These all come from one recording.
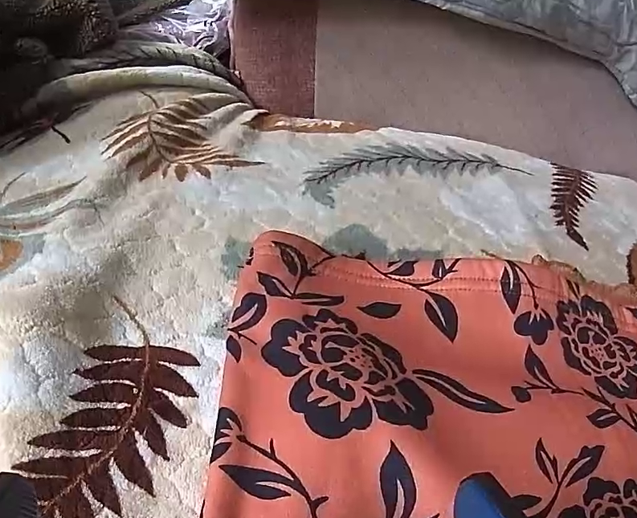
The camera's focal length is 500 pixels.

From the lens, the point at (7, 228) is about 12.3 inches away.
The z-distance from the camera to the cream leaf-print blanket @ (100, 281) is 10.7 inches.
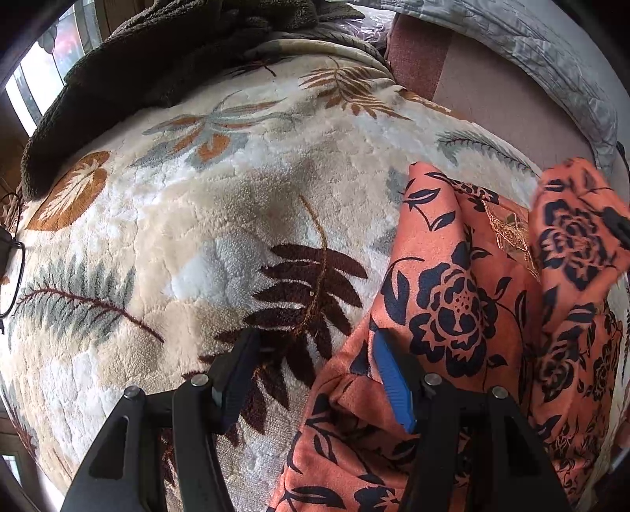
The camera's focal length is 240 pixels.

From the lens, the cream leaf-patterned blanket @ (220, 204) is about 5.1 inches away.
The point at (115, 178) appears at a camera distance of 6.3 inches.
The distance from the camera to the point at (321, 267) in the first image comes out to 11.1 inches.
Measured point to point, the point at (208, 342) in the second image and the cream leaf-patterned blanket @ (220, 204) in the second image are 3.0 inches apart.
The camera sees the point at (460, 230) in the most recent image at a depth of 5.0 inches.
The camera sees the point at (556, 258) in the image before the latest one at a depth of 14.6 inches.
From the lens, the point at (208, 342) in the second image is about 4.5 inches away.
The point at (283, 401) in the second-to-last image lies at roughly 8.0 inches from the camera.
